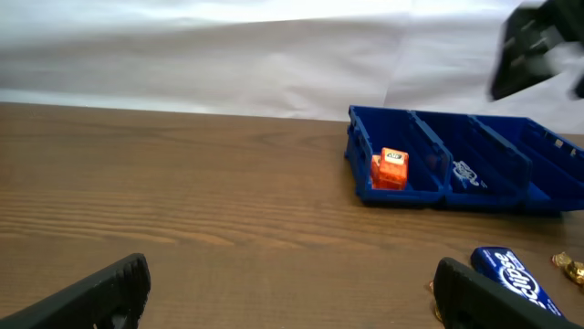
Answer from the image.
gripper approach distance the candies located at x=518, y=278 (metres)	0.143
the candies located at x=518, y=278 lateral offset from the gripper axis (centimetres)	21.1 to the right
